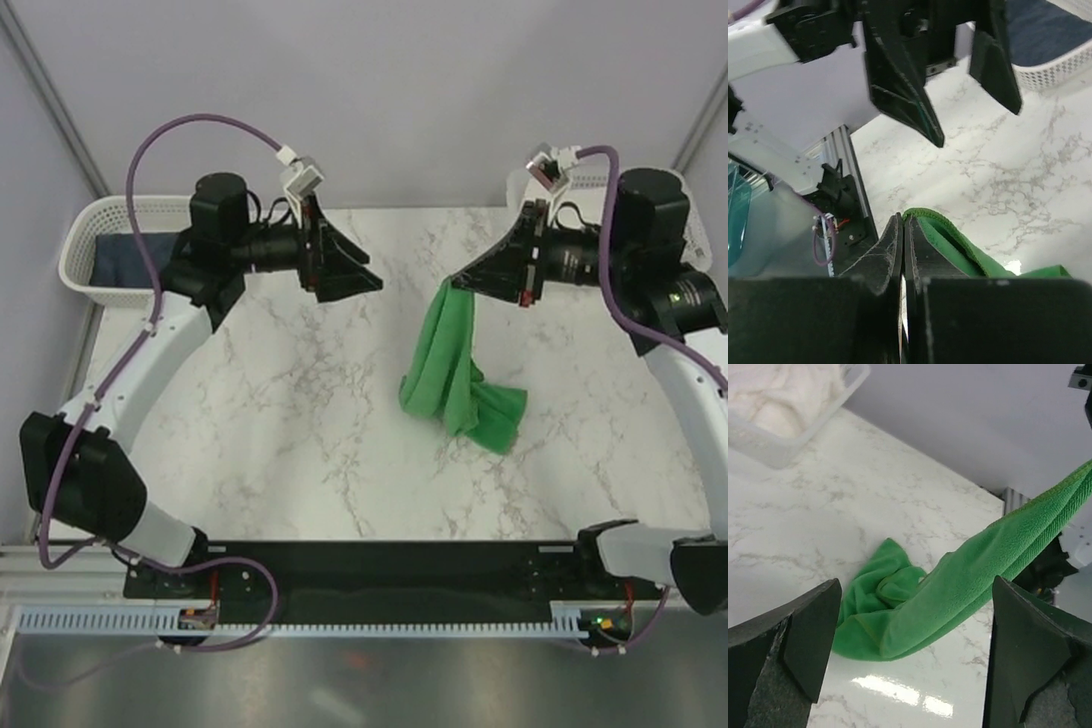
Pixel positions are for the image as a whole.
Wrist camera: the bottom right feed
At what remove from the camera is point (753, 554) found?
17.69 inches

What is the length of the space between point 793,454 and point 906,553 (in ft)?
0.896

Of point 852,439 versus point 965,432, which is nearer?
point 852,439

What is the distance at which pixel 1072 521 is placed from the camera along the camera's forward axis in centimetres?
87.2

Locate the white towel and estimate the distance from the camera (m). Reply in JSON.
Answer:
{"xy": [785, 391], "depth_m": 0.548}

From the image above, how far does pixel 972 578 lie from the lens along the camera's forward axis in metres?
0.203

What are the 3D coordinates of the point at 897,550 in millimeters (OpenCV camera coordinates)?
(-22, 7, 535)

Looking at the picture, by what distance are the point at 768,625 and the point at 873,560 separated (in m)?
0.422

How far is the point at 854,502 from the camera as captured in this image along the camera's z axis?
57.7cm

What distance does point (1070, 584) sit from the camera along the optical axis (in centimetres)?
73.4

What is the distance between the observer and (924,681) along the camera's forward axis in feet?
1.507

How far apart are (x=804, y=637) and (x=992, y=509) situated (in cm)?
71.1

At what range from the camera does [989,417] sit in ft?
2.290

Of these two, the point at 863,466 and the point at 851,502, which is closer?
the point at 851,502

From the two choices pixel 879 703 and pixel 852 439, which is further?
pixel 852 439

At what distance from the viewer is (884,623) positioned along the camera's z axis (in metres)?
0.406

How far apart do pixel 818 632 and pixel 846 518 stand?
0.452 meters

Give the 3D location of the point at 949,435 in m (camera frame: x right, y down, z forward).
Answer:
(0.102, -0.283, 0.754)
